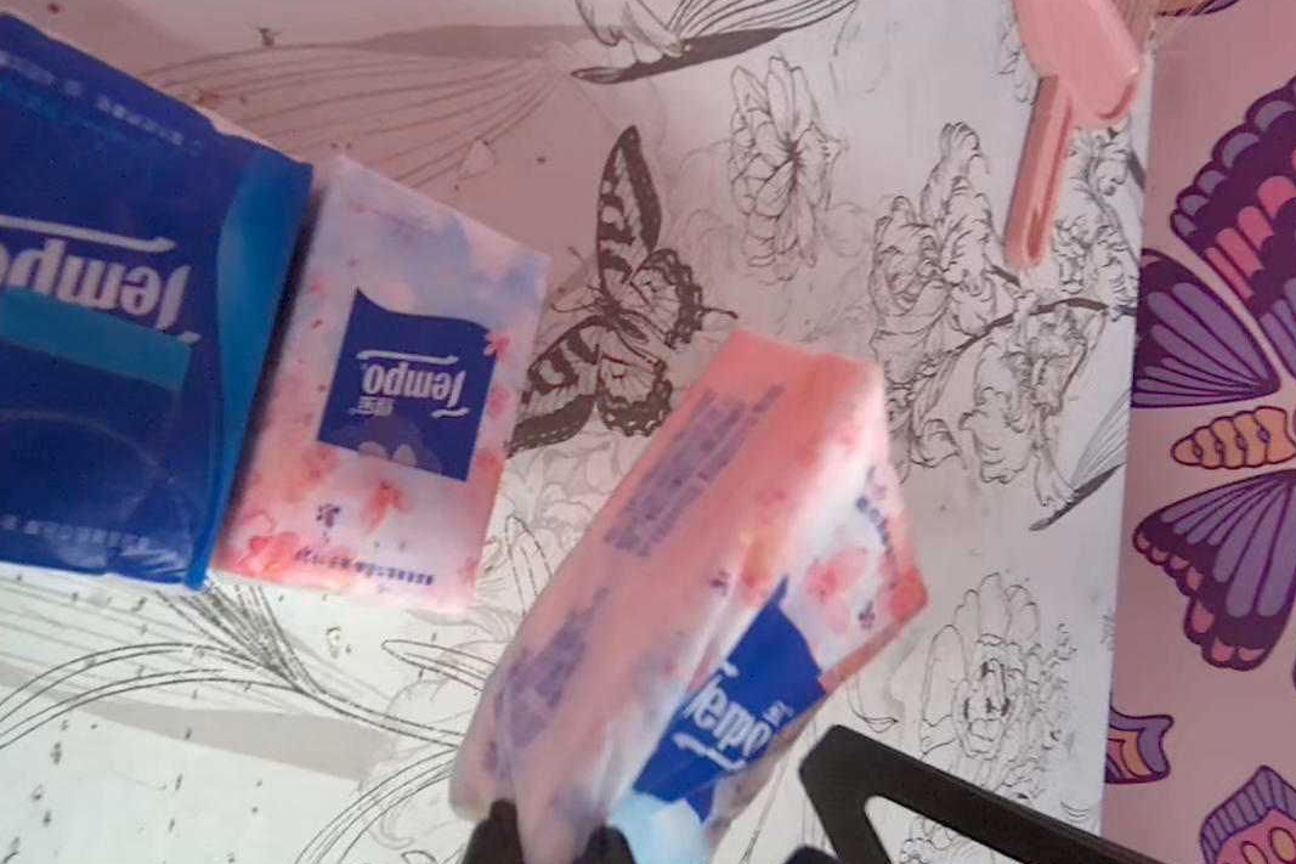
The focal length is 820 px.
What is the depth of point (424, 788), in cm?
19.1
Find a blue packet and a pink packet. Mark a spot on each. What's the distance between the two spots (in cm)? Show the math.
Blue packet: pixel (46, 438), depth ≈ 11.8 cm
Pink packet: pixel (362, 508), depth ≈ 14.8 cm
Difference in the image plane ≈ 4.1 cm
Depth difference = 14.8 - 11.8 = 3.0 cm
Distance = √(difference in the image plane² + depth difference²) = √(4.1² + 3.0²) = 5.1 cm
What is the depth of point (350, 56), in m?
0.17
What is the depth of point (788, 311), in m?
0.26
